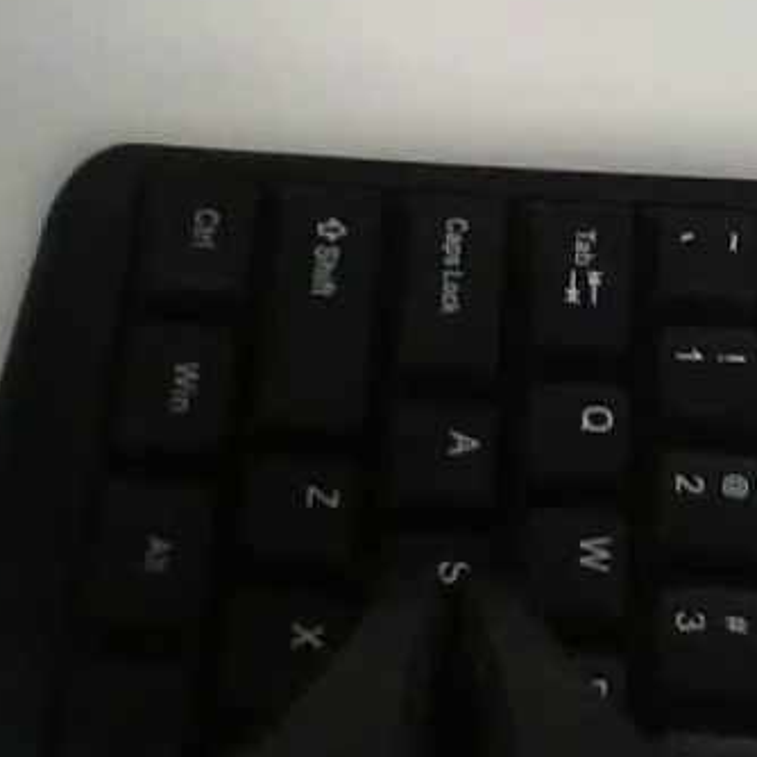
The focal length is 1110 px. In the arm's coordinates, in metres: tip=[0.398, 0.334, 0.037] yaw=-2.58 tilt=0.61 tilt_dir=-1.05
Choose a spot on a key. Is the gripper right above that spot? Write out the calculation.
Key: at (316, 372)
Where the gripper would land: (428, 696)
Offset right in the image ≈ -0.017 m
Offset up in the image ≈ 0.044 m
Image right, in the arm's axes = (cos(yaw), sin(yaw)) = (cos(-2.58), sin(-2.58)) = (-0.846, -0.533)
Image up, in the arm's axes = (-sin(yaw), cos(yaw)) = (0.533, -0.846)
Move = offset right · image right + offset up · image up = -0.017 · (-0.846, -0.533) + 0.044 · (0.533, -0.846) = (0.038, -0.028) m
Goal = tip + move = (0.398, 0.334) + (0.038, -0.028) = (0.436, 0.306) m
Distance to move = √(0.038² + (-0.028)²) = 0.047 m
Lined up (within 0.02 m)? 0.047 ≥ 0.02, so no
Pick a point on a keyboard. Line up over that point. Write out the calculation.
Keyboard: at (665, 400)
Where the gripper would land: (428, 696)
Offset right in the image ≈ 0.032 m
Offset up in the image ≈ 0.041 m
Image right, in the arm's axes = (cos(yaw), sin(yaw)) = (cos(-2.58), sin(-2.58)) = (-0.846, -0.533)
Image up, in the arm's axes = (-sin(yaw), cos(yaw)) = (0.533, -0.846)
Move = offset right · image right + offset up · image up = 0.032 · (-0.846, -0.533) + 0.041 · (0.533, -0.846) = (-0.005, -0.052) m
Goal = tip + move = (0.398, 0.334) + (-0.005, -0.052) = (0.393, 0.282) m
Distance to move = √((-0.005)² + (-0.052)²) = 0.052 m
Already lined up (within 0.02 m)? 0.052 ≥ 0.02, so no
